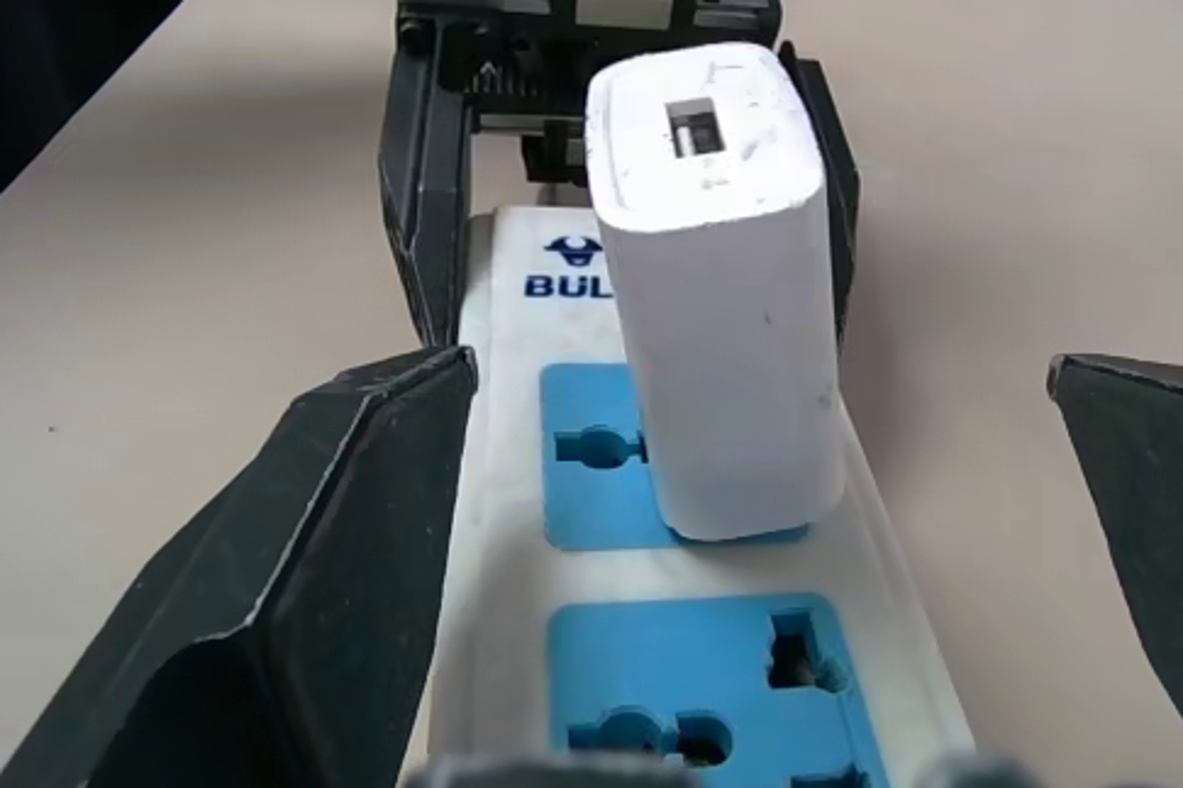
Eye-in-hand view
the charger width: 2.3 cm
the charger longest visible dimension: 6.0 cm
the charger depth from viewpoint: 10.0 cm
